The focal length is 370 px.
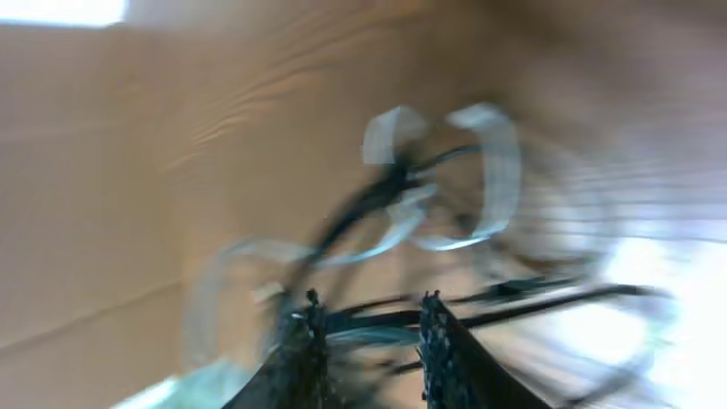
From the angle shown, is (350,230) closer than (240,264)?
Yes

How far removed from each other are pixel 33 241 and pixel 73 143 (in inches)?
8.22

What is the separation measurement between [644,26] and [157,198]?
919 millimetres

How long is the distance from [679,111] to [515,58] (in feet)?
0.280

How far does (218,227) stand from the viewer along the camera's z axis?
2.077 feet

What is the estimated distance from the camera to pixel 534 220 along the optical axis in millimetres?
234

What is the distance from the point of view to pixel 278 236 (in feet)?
1.590

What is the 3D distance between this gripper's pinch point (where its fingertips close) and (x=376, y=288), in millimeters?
277

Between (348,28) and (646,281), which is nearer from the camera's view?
(646,281)

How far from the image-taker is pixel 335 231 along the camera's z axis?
39.1 centimetres

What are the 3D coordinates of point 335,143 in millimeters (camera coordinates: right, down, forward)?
(-23, -57, 354)

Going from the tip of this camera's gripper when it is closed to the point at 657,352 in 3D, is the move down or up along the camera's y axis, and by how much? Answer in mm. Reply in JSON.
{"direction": "down", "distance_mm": 49}

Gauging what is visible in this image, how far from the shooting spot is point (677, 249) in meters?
0.184

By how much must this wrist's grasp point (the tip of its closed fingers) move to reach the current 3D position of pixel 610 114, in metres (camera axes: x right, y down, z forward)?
(0.130, -0.081, 0.095)

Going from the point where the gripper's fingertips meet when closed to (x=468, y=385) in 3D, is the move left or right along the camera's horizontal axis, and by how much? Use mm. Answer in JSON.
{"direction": "right", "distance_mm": 18}

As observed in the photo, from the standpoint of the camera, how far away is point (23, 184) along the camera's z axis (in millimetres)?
707

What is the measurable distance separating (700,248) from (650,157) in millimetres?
50

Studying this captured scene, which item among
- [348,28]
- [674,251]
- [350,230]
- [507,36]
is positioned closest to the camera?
[674,251]

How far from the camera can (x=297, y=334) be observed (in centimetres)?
8.1

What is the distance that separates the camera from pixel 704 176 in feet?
0.559

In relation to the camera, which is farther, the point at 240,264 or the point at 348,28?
the point at 240,264

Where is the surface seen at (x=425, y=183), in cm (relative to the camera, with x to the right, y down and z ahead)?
(5.1, -1.5, 28.9)

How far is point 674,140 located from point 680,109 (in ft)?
0.047

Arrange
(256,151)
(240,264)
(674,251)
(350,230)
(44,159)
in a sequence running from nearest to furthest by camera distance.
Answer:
(674,251) < (350,230) < (256,151) < (240,264) < (44,159)

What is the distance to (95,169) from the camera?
2.572 ft

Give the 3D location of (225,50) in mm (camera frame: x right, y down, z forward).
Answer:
(-169, -191, 460)

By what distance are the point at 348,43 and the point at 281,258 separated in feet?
0.970
